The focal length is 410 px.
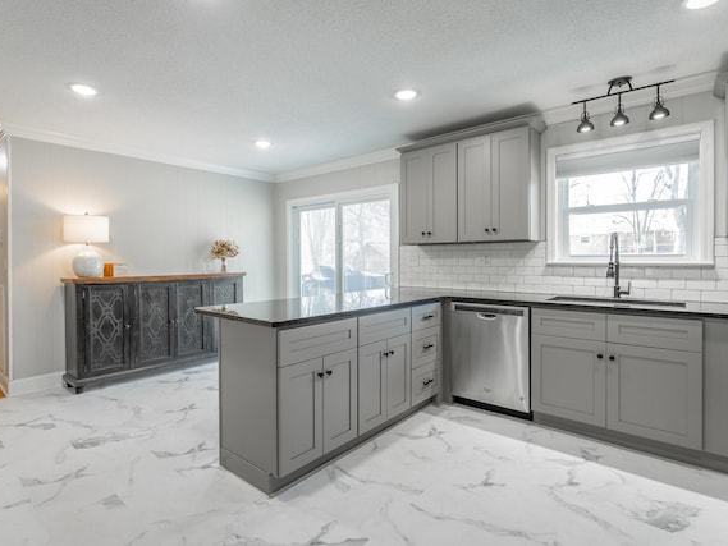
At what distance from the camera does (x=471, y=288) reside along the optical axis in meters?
4.11

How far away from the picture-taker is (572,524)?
6.49 ft

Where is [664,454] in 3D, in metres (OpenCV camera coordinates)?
(1.88, 1.14, 2.66)

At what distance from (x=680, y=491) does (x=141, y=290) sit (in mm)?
4433

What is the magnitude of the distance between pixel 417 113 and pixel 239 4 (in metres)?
1.86

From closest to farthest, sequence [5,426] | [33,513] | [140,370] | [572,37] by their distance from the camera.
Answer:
1. [33,513]
2. [572,37]
3. [5,426]
4. [140,370]

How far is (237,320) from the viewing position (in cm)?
227

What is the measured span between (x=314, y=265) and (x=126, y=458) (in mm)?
3487

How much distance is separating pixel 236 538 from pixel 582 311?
2.51m

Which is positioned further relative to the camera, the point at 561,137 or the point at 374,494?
the point at 561,137

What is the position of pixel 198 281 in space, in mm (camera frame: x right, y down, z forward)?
(-1855, 100, 4589)

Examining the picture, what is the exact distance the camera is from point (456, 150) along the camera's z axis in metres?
3.79

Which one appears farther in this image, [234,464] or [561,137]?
[561,137]

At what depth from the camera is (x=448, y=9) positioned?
2.08m

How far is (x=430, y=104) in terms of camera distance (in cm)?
332

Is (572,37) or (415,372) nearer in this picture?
(572,37)

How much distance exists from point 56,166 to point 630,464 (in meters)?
5.28

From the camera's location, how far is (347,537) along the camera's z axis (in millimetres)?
1853

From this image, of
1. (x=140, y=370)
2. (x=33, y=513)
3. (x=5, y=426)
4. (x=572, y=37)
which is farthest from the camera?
(x=140, y=370)

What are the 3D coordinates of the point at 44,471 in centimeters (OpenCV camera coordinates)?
(-187, 116, 237)

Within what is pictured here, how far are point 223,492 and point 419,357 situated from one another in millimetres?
1674

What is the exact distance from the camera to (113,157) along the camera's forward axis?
170 inches

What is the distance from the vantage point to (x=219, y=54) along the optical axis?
8.06ft
